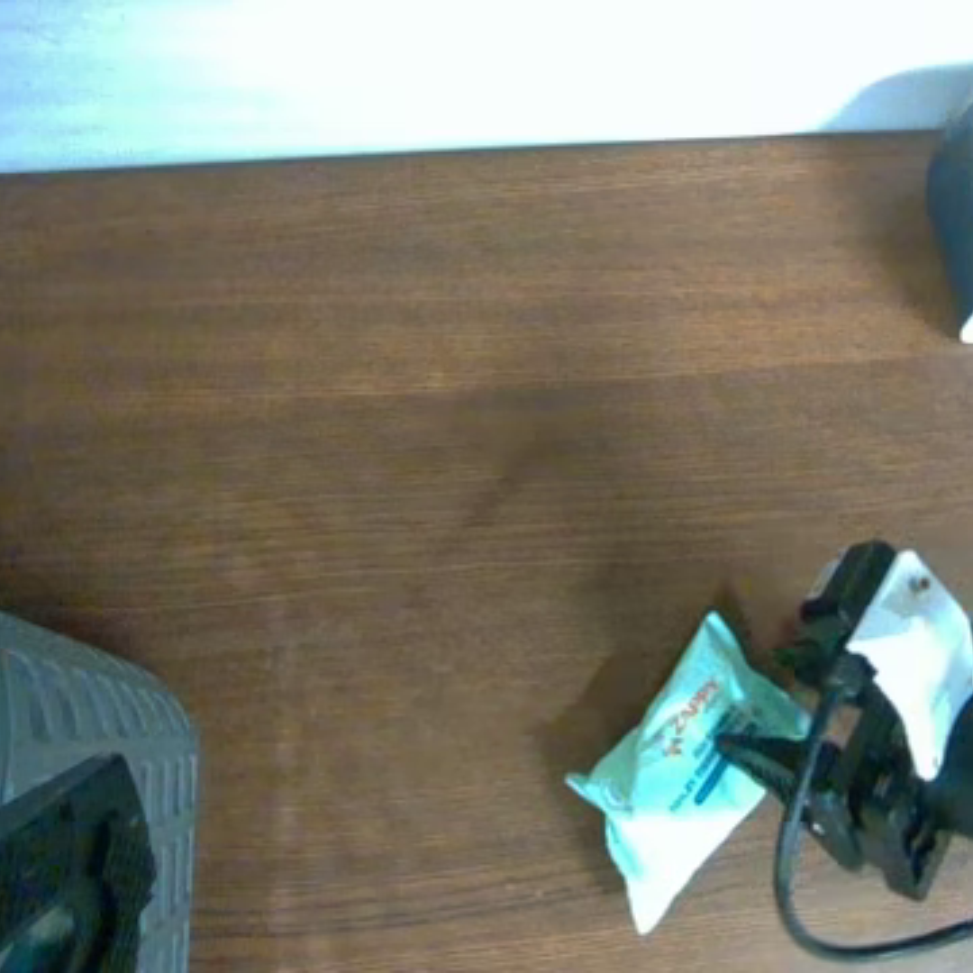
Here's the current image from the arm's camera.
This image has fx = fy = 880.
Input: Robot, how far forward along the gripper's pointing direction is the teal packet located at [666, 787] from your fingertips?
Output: Only counting the approach direction, the teal packet located at [666, 787] is forward of the fingertip plane by 25 centimeters.
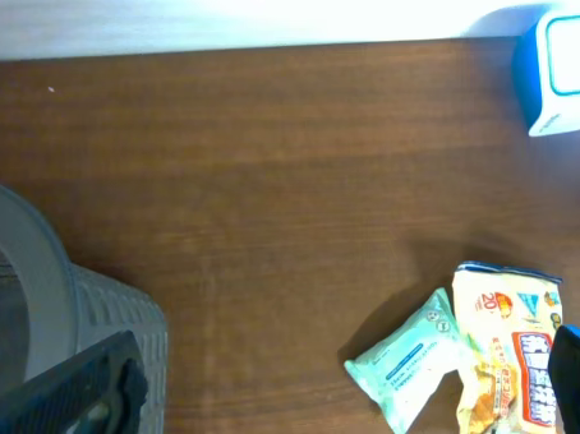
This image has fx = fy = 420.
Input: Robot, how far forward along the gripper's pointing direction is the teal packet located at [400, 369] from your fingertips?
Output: Only counting the approach direction, the teal packet located at [400, 369] is forward of the fingertip plane by 23 centimeters.
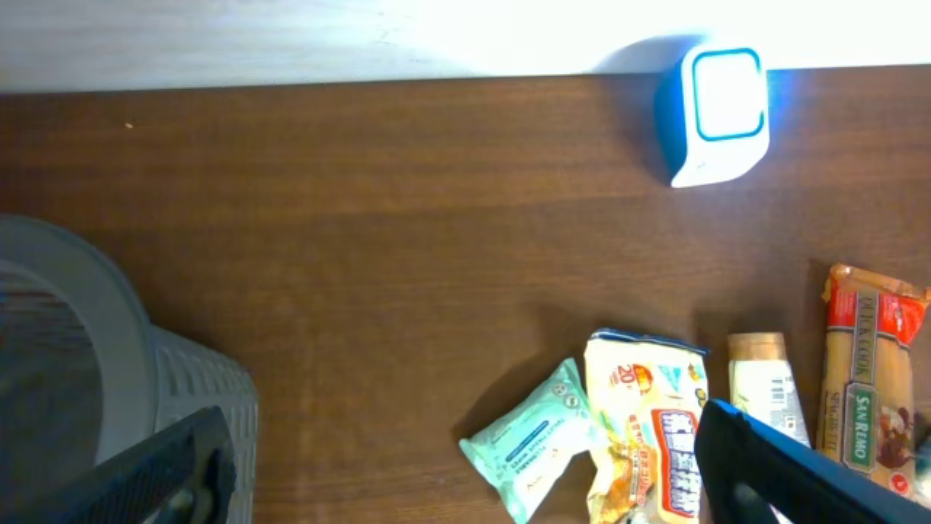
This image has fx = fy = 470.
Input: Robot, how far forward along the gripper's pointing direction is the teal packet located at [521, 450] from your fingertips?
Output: Only counting the approach direction, the teal packet located at [521, 450] is forward of the fingertip plane by 23 centimeters.
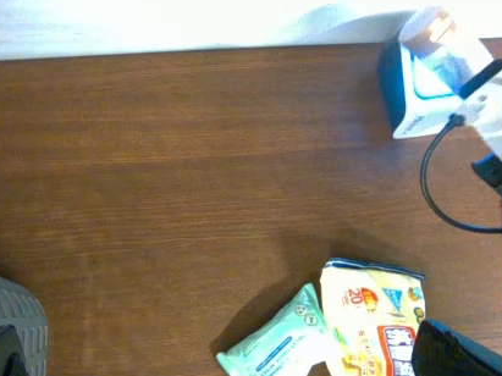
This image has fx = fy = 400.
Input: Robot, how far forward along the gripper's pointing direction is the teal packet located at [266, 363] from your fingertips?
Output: Only counting the approach direction, the teal packet located at [266, 363] is forward of the fingertip plane by 23 centimeters.
